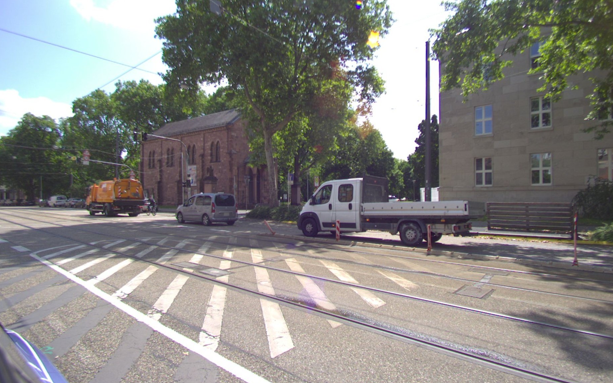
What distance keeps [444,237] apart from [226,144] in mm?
32046

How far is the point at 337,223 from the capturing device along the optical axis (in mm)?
11987

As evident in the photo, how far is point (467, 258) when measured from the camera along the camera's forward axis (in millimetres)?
8272

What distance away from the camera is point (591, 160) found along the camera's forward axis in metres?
19.4

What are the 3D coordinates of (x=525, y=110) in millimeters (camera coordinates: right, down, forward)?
(13966, -4999, 21555)

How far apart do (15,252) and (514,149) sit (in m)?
25.8

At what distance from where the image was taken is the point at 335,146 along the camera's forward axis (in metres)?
29.0

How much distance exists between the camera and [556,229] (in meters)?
13.4

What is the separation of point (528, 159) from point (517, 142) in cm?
126

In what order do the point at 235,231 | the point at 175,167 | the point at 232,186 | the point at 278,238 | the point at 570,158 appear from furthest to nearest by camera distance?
the point at 175,167 > the point at 232,186 > the point at 570,158 > the point at 235,231 > the point at 278,238

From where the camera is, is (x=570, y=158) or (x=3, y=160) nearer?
(x=570, y=158)

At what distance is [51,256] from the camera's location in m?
9.36

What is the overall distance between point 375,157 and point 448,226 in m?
50.0

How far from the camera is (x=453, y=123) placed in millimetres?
24464

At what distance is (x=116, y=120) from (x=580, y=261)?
67470mm

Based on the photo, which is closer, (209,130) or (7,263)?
(7,263)

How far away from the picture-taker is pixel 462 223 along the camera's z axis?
9690 millimetres

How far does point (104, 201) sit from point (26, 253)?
64.0 ft

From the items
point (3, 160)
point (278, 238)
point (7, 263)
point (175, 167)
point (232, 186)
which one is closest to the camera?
point (7, 263)

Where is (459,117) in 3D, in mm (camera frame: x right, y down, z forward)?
(11010, -5160, 24121)

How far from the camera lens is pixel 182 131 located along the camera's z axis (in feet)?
149

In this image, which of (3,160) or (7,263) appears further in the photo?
(3,160)

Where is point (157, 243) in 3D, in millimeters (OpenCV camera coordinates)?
(-5318, 1805, 11783)
